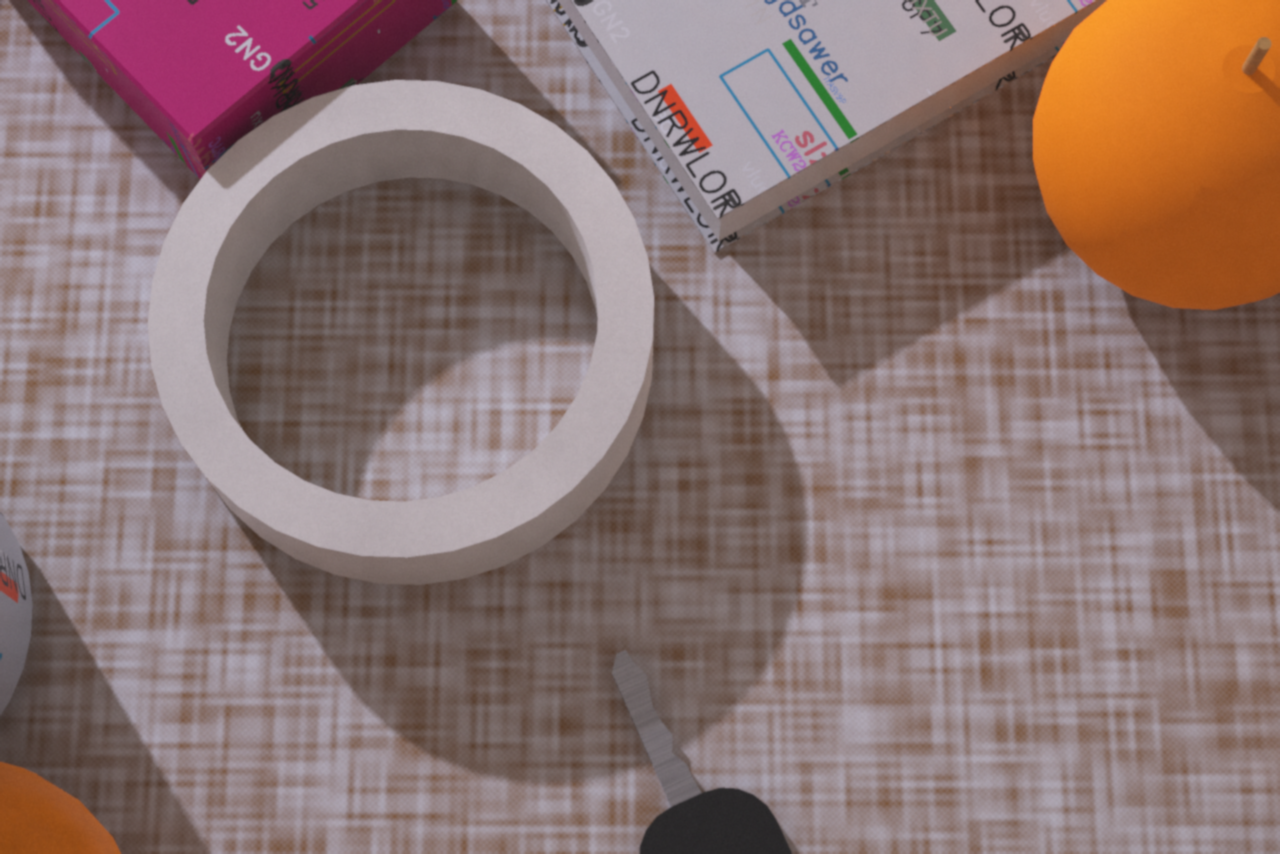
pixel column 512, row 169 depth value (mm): 427
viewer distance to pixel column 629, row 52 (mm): 433
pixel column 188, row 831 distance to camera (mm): 408
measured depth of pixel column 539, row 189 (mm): 426
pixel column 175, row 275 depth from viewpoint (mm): 415
